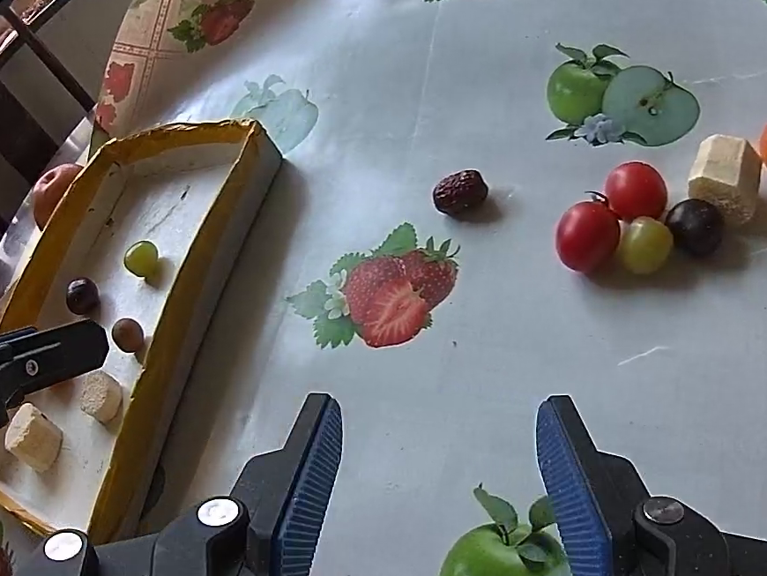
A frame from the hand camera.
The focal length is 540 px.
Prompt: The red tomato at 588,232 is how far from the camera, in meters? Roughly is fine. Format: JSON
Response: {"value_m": 0.24}

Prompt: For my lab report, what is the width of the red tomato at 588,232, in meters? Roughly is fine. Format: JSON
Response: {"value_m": 0.03}

